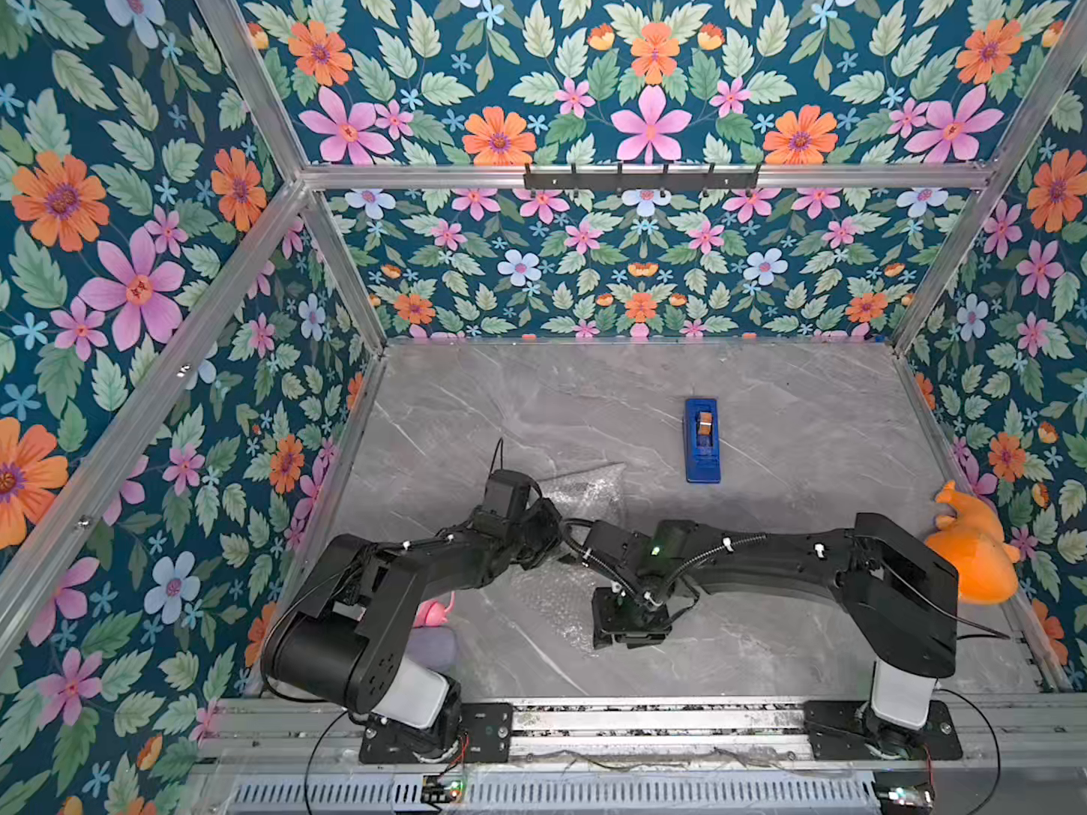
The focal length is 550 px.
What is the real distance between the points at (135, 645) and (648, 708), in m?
0.653
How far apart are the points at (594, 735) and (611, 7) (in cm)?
101.3
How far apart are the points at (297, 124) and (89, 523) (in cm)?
66.5
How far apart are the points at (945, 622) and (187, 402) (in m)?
0.913
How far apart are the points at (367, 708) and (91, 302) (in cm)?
53.0
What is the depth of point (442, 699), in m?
0.651
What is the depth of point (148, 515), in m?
0.674
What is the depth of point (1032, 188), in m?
0.892
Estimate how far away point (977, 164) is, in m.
0.936
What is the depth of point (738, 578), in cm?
54.5
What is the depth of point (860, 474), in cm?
101.5
